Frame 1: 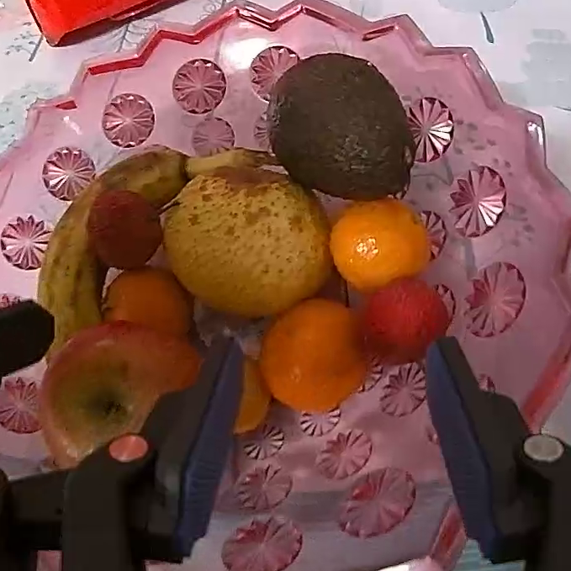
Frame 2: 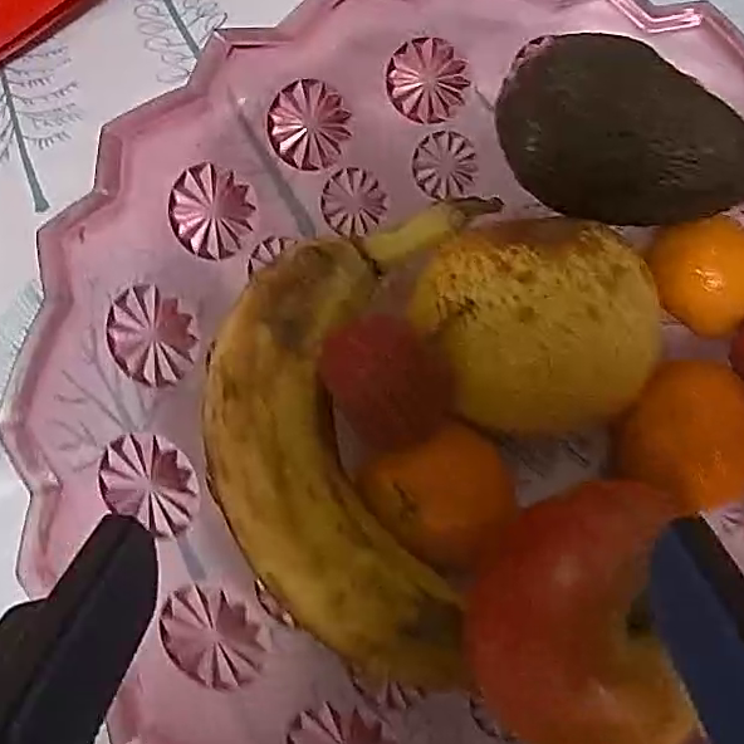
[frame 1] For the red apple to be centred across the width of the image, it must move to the right.
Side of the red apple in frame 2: right.
